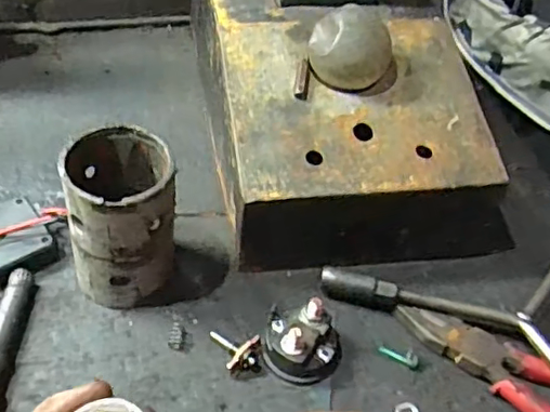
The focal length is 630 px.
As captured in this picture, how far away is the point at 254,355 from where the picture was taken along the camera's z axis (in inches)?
15.77

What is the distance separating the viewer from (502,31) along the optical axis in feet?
2.613

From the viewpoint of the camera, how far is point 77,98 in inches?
22.87

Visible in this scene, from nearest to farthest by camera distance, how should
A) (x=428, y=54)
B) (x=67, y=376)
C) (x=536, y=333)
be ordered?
(x=67, y=376) → (x=536, y=333) → (x=428, y=54)

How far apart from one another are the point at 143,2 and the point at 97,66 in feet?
0.336

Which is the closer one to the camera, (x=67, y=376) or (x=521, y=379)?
(x=67, y=376)

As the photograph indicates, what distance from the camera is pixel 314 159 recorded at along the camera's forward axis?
42.3 cm

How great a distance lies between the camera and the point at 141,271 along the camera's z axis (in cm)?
40.2

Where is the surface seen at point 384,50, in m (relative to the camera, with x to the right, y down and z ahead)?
(0.075, -0.108, 0.440)

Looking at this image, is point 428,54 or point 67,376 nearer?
point 67,376

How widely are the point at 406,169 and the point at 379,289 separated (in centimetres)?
8.2

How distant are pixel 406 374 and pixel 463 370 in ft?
0.120

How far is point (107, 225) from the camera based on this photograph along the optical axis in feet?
1.177

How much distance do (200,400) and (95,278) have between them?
0.330ft

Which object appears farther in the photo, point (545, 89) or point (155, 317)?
point (545, 89)

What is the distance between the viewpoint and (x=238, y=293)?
441mm

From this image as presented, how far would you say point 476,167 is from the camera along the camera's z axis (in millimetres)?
439

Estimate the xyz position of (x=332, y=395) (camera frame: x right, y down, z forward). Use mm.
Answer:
(34, 116, 400)

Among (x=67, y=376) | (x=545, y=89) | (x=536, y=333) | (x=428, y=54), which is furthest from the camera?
(x=545, y=89)

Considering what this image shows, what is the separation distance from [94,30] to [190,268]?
0.349m

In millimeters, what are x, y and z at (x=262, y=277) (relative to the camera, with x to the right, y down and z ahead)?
(-10, 50, 452)

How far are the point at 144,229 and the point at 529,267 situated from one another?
28.9cm

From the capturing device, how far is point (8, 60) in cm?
61.1
